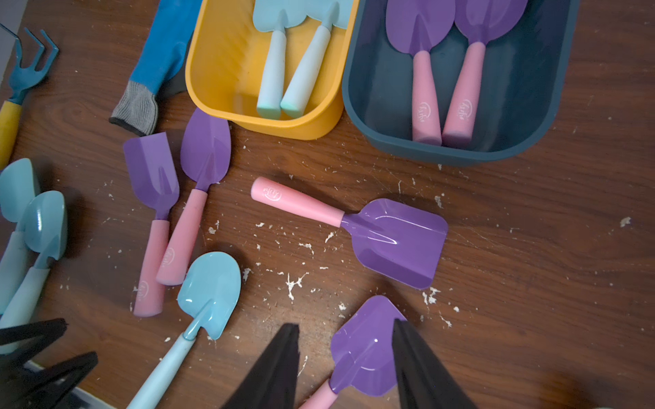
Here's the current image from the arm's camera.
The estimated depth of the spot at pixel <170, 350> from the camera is 26.2 cm.
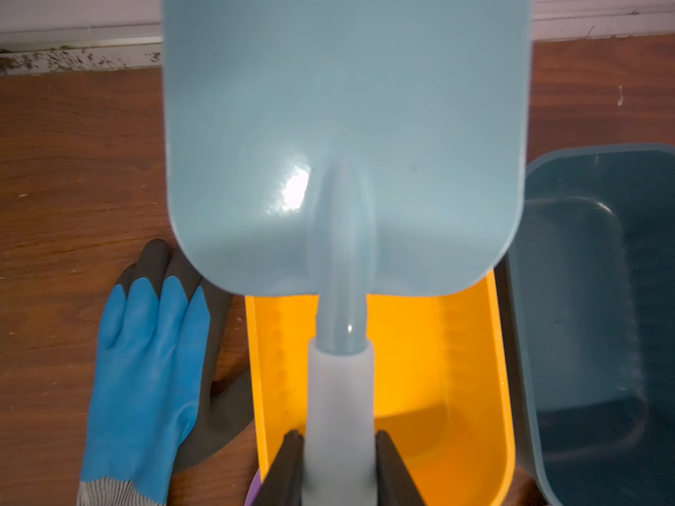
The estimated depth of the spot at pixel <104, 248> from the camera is 24.5 cm.
